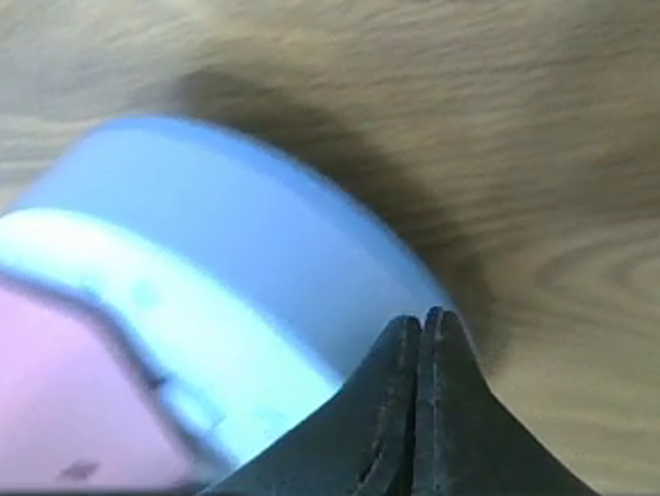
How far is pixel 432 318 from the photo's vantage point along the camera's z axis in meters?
0.14

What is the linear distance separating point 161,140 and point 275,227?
28 millimetres

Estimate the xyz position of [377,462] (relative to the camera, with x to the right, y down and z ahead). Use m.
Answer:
(0.005, 0.020, 0.087)

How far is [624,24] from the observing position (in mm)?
115

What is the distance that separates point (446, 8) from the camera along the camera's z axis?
0.13 m

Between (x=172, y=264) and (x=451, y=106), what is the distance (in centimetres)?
5.1

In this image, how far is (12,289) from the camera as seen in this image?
7.06 inches

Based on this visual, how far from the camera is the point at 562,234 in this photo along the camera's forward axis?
0.15m

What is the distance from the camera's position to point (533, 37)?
0.13 m

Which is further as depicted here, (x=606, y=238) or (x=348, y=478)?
(x=606, y=238)

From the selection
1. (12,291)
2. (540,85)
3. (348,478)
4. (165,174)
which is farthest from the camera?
(12,291)

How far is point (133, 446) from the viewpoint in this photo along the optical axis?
6.60 inches

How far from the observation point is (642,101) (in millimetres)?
122

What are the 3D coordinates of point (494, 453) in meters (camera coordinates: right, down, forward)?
(0.016, 0.020, 0.086)

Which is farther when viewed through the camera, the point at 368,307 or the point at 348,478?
the point at 368,307

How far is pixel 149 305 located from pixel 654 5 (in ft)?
0.31

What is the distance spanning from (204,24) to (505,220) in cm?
6.6

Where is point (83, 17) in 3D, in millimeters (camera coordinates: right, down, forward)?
(-49, -47, 189)

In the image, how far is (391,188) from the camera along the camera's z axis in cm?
17.1

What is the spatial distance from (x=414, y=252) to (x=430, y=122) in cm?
3.8

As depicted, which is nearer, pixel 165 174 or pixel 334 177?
pixel 165 174

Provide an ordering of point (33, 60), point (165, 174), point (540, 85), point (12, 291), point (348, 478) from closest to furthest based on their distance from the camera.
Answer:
point (348, 478) < point (540, 85) < point (165, 174) < point (12, 291) < point (33, 60)

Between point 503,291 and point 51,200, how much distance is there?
84 mm
